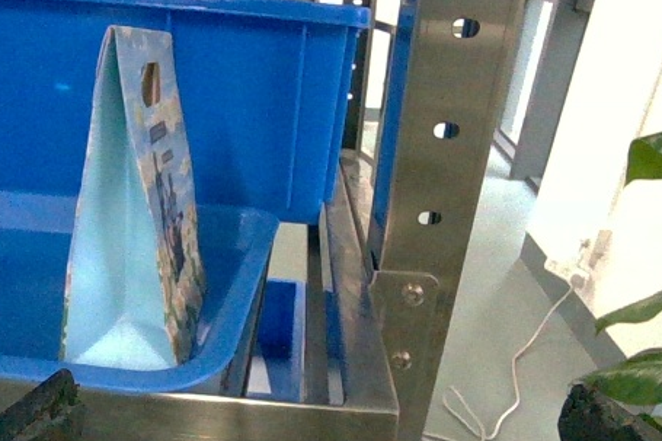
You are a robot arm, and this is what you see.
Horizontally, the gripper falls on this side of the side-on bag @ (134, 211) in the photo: right
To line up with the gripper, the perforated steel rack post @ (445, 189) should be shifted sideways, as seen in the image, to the left.
